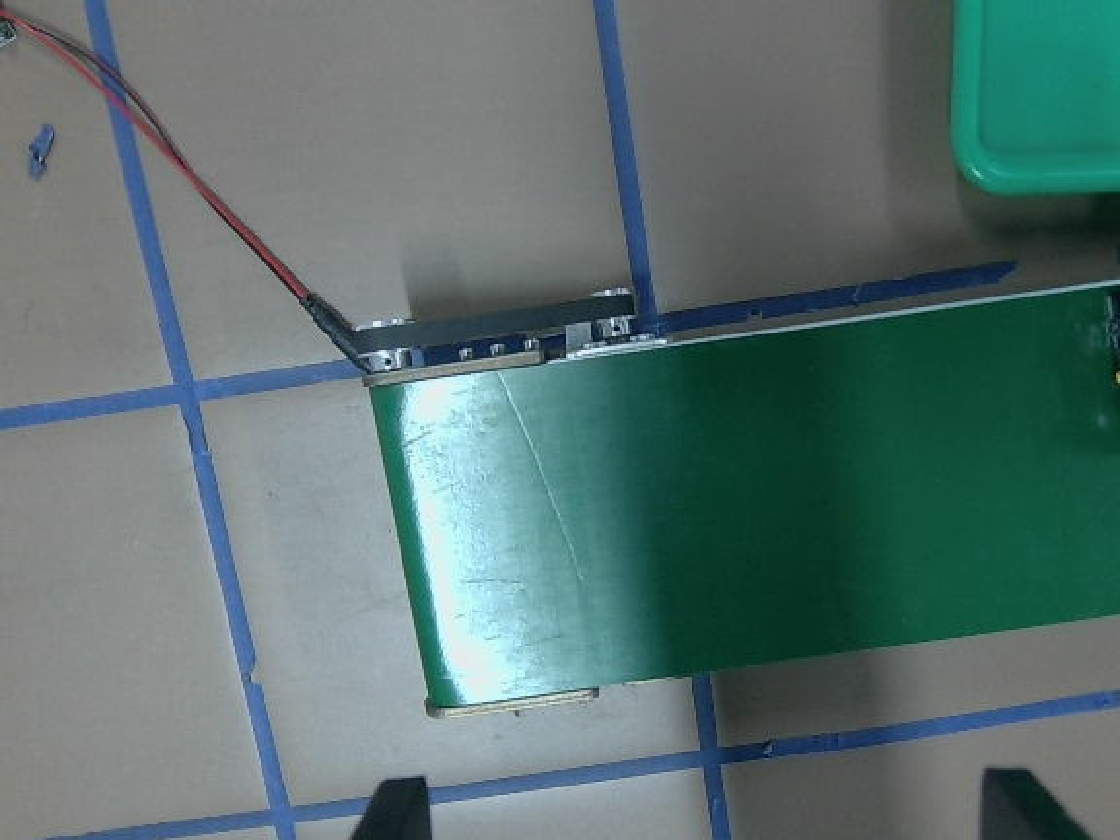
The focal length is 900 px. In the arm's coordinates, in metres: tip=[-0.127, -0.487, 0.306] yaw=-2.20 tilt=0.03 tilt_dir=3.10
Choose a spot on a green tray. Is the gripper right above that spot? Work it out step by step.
Green tray: at (1099, 96)
Spot straight below the gripper: (651, 526)
Offset right in the picture ≈ 0.223 m
Offset up in the picture ≈ 0.195 m
Picture right, in the arm's axes = (cos(yaw), sin(yaw)) = (cos(-2.20), sin(-2.20)) = (-0.589, -0.808)
Picture up, in the arm's axes = (-sin(yaw), cos(yaw)) = (0.808, -0.589)
Move = offset right × picture right + offset up × picture up = 0.223 × (-0.589, -0.808) + 0.195 × (0.808, -0.589) = (0.026, -0.295) m
Goal = tip + move = (-0.127, -0.487) + (0.026, -0.295) = (-0.101, -0.782) m
Distance to move = √(0.026² + (-0.295)²) = 0.296 m
Lined up (within 0.02 m)? 0.296 ≥ 0.02, so no
